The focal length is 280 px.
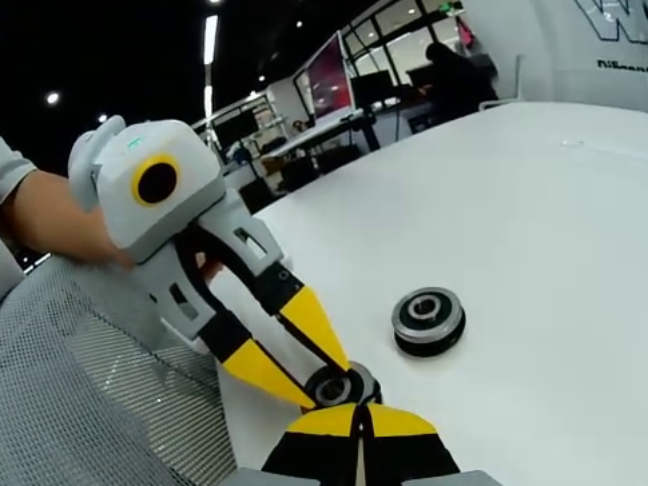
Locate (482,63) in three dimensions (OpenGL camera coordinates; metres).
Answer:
(1.141, 1.415, -1.578)

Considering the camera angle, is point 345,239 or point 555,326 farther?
point 345,239

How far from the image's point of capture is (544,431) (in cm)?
7.3

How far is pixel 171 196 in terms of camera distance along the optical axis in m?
0.124

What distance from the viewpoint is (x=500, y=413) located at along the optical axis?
0.094 metres

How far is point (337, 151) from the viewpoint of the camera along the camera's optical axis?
2253mm

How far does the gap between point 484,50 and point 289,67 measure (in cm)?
346.3

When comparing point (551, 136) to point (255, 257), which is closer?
point (255, 257)

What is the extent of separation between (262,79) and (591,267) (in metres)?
5.076

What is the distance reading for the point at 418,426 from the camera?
0.255 feet

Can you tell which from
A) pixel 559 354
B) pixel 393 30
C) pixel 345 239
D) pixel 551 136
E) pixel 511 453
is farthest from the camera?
pixel 393 30

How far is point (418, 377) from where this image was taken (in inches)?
5.27

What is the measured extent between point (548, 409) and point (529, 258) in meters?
0.121

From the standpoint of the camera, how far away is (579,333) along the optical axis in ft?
0.331

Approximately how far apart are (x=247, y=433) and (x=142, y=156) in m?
0.166

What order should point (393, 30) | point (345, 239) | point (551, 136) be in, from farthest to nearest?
1. point (393, 30)
2. point (551, 136)
3. point (345, 239)

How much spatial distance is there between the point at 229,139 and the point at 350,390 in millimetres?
3221

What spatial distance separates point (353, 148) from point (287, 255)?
1955mm

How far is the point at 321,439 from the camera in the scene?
0.241 feet

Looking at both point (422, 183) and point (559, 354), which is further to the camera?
point (422, 183)

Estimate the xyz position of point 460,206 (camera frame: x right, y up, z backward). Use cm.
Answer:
(14.5, 4.2, -27.7)

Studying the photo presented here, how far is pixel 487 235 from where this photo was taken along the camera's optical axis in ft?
0.704

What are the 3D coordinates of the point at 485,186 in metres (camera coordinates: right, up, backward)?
(0.192, 0.072, -0.296)
